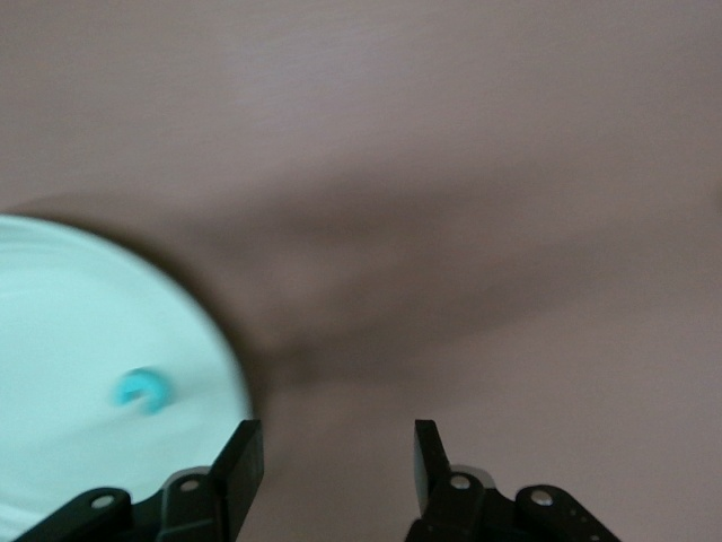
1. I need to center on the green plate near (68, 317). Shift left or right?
Left.
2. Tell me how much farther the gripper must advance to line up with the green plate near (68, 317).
Around 0.049 meters.
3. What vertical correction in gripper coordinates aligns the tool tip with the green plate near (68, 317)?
0.038 meters up.
